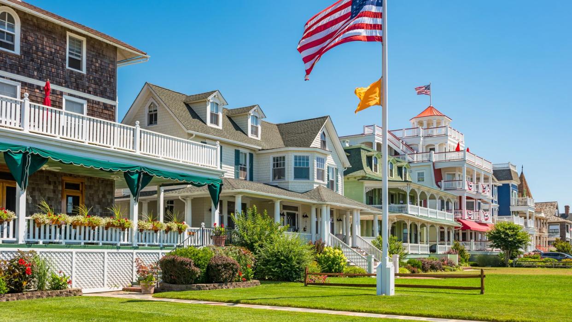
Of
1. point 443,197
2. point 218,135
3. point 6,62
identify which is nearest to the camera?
point 6,62

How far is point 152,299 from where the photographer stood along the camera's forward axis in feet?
55.4

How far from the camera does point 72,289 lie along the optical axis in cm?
1728

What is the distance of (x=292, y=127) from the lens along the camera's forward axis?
132ft

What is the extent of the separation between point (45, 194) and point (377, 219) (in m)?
24.2

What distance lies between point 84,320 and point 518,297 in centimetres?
1334

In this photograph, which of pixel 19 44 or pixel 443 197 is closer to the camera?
pixel 19 44

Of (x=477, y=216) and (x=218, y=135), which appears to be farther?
(x=477, y=216)

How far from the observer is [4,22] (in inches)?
867

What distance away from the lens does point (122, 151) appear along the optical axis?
21.5 m

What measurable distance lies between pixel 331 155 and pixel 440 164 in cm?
2421

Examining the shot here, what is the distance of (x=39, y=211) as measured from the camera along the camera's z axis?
22.5 metres

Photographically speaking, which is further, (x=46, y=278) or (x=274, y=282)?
(x=274, y=282)

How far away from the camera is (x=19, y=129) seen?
60.3ft

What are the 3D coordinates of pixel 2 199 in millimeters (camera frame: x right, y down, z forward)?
(-10013, 1348, 21453)

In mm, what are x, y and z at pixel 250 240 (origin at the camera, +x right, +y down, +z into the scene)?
(-1536, 3453, 26516)

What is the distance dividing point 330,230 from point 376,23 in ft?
77.2

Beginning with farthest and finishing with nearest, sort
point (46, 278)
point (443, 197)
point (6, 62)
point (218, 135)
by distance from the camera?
point (443, 197) > point (218, 135) > point (6, 62) > point (46, 278)

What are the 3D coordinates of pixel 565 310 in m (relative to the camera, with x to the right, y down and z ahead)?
(6.85, 3.66, 14.91)

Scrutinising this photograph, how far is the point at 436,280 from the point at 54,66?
65.9 ft

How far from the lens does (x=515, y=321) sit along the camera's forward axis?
12.8 metres

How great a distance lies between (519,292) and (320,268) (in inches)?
386

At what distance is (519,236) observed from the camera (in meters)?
53.2
